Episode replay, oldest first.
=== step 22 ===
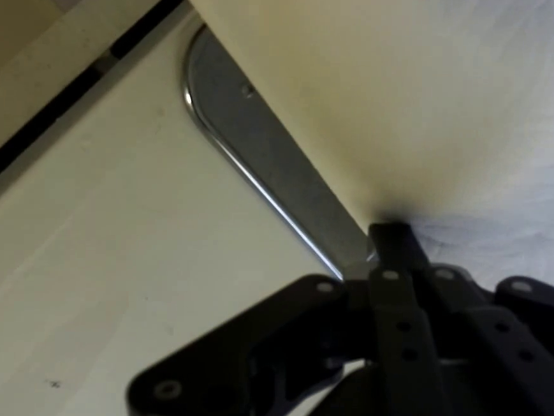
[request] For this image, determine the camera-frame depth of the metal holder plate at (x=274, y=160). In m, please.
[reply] 0.223 meters
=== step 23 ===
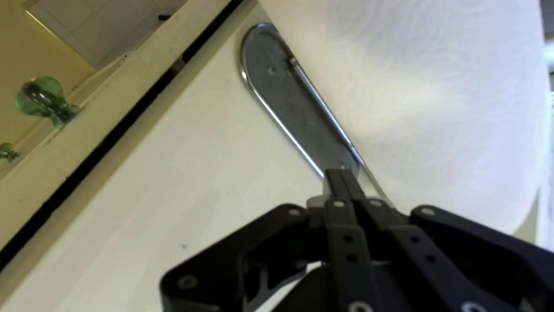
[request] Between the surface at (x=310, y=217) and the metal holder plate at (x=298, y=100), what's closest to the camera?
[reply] the surface at (x=310, y=217)
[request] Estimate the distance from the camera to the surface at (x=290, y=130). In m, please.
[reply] 0.256 meters
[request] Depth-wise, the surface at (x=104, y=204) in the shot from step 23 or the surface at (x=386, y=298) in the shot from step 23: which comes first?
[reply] the surface at (x=386, y=298) in the shot from step 23
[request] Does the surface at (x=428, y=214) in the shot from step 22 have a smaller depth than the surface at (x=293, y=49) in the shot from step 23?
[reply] yes
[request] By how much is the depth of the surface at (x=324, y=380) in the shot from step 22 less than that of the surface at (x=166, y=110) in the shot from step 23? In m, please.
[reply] 0.068 meters
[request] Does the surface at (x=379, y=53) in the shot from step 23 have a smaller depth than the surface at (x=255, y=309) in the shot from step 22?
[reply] no
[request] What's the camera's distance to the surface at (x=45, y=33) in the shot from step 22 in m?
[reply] 0.208 meters
